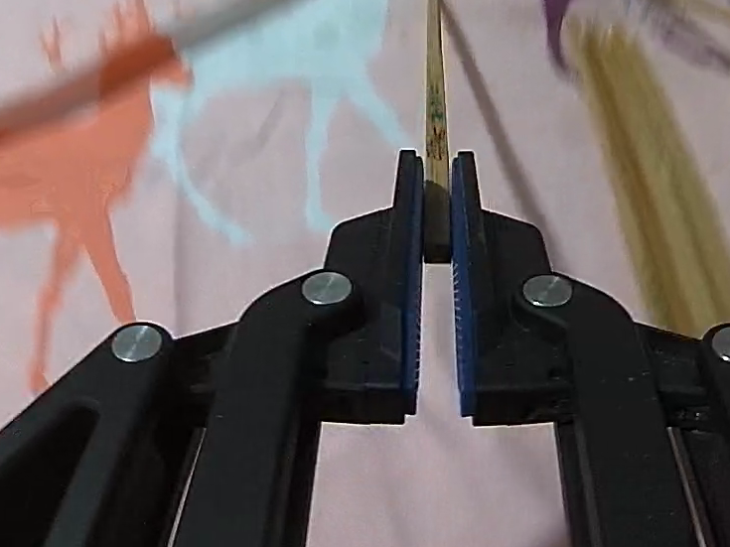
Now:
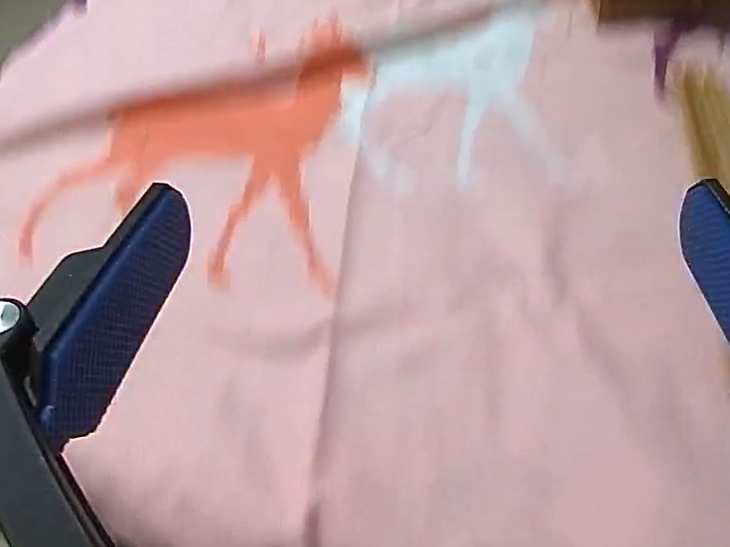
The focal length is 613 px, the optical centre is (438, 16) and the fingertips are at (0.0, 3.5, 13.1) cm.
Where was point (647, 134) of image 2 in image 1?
[543, 119]
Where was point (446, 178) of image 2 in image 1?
[292, 214]
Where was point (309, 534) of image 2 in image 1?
out of view
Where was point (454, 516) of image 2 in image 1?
out of view
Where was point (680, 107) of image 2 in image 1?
[585, 81]
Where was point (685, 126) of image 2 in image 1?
[593, 106]
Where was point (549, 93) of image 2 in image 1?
[413, 74]
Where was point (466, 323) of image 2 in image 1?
[347, 437]
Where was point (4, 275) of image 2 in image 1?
out of view
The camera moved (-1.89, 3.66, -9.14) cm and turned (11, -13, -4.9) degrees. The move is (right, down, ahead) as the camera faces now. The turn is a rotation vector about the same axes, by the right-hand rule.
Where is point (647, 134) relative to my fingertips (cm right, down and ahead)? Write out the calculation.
Match in image 1: (543, 119)
Lens distortion: small
Corrected for the turn = (543, 119) rotated by (-11, 13, 4.9) degrees = (689, 274)
Disparity in y = 274 - 134 = 140 px
Pixels from centre = 274 - 16 = 258 px
Depth = (focal length * move down - pixels from centre * move ahead) / disparity = (613 * 3.66 - 258 * (-9.14)) / 140 = (2243.58 - (-2358.12)) / 140 = 4601.7 / 140 = 32.9 cm
Right of the camera ≈ 11.9 cm
Down from the camera ≈ 6.7 cm
From the fingertips = (right, down, depth) - fingertips = (11.9, 6.7, 32.9) - (0.0, 3.5, 13.1) = (11.9, 3.2, 19.8) cm
Between the fingers? no
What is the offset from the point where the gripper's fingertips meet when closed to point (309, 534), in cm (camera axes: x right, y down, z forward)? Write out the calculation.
Match in image 1: out of view, so can't triangulate
Estimated depth ≈ 15.0 cm
Right of the camera ≈ -4.4 cm
Down from the camera ≈ 17.8 cm
From the fingertips = (right, down, depth) - fingertips = (-4.4, 17.8, 15.0) - (0.0, 3.5, 13.1) = (-4.4, 14.3, 1.9) cm
Between the fingers? no
